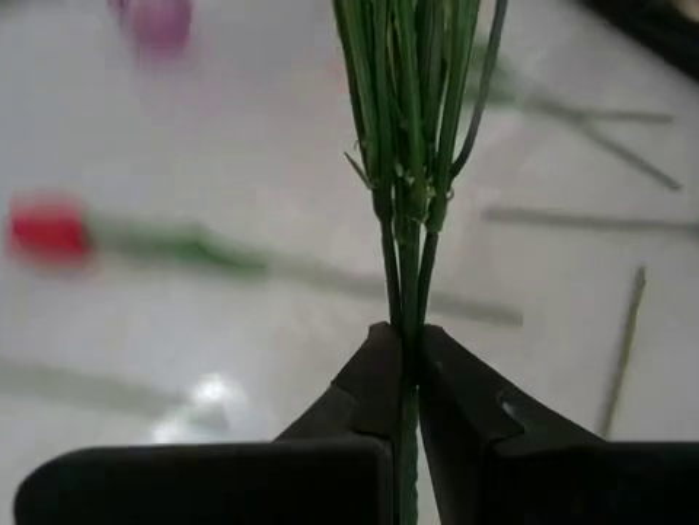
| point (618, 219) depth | 15.3 inches |
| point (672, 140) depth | 17.7 inches |
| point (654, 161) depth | 17.0 inches |
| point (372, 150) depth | 3.7 inches |
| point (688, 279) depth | 14.6 inches |
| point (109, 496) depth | 1.4 inches |
